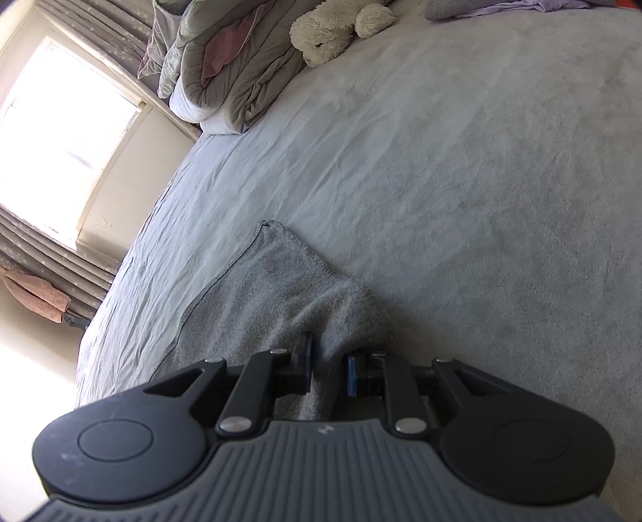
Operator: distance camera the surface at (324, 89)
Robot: Depth: 0.389 meters.
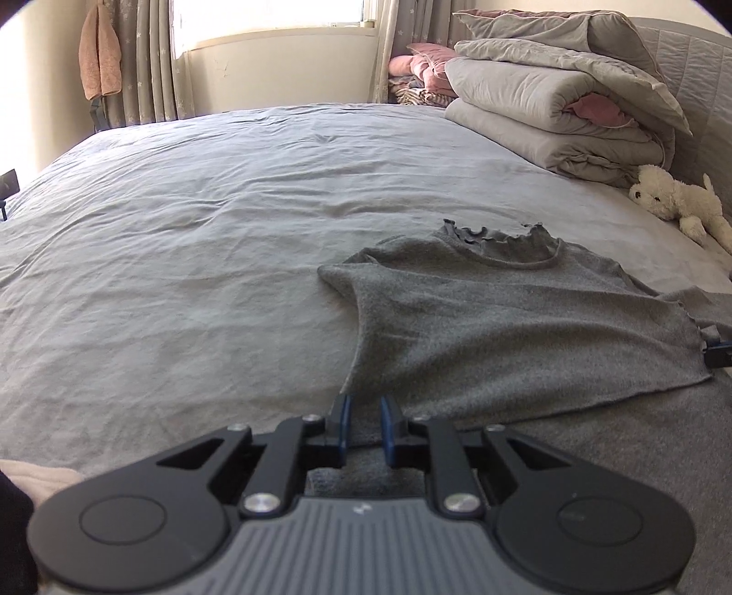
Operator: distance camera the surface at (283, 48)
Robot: Depth: 1.693 meters.
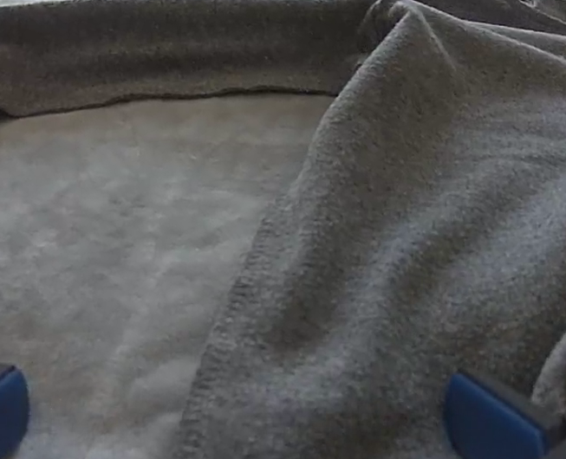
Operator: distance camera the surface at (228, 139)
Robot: Depth: 0.244 meters.
